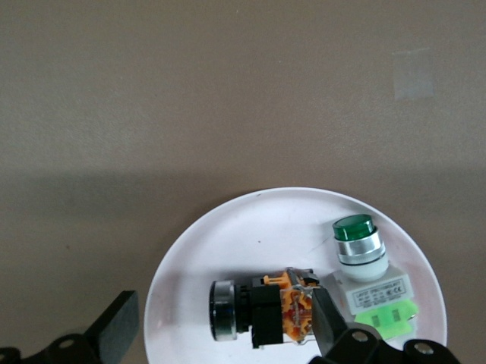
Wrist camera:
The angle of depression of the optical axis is 85°.
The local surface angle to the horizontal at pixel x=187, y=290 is 12°.
